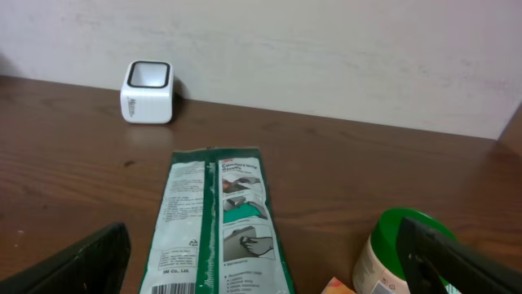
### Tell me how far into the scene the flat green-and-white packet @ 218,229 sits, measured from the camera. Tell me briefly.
The flat green-and-white packet @ 218,229 is at a depth of 28cm.

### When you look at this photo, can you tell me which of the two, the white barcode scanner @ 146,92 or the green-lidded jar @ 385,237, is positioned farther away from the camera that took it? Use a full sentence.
Given the white barcode scanner @ 146,92 and the green-lidded jar @ 385,237, the farther one from the lens is the white barcode scanner.

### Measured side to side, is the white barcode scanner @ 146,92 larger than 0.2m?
No.

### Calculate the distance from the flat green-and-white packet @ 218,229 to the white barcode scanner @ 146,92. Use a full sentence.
Between the flat green-and-white packet @ 218,229 and the white barcode scanner @ 146,92, the distance is 31cm.

